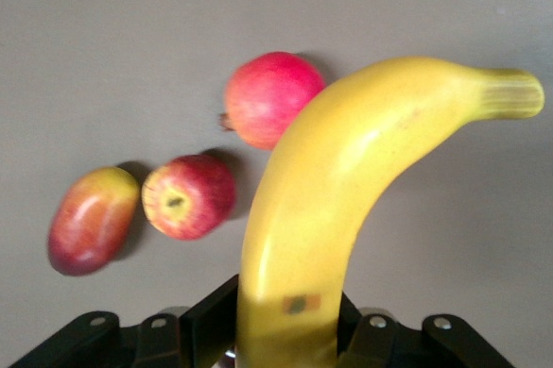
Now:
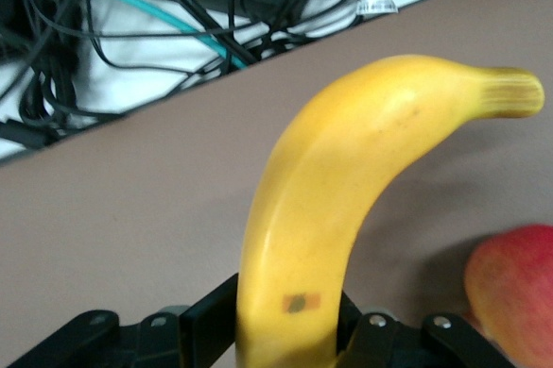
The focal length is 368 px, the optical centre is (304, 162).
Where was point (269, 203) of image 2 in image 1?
moved
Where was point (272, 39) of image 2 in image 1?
out of view
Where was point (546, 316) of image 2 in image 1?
[244, 108]
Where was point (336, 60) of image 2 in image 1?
out of view
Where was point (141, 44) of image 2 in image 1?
out of view
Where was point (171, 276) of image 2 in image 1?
[51, 91]
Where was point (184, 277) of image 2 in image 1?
[61, 92]
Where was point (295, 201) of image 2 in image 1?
moved
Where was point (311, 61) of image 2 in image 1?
out of view
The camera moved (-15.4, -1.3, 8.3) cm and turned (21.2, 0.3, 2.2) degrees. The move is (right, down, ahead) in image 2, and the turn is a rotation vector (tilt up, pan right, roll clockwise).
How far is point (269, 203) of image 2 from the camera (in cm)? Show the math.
Same point in image 1: it moved, so can't triangulate
Estimated depth ≈ 10.7 cm
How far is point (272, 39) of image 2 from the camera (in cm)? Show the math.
Same point in image 1: out of view, so can't triangulate
Estimated depth ≈ 30.8 cm
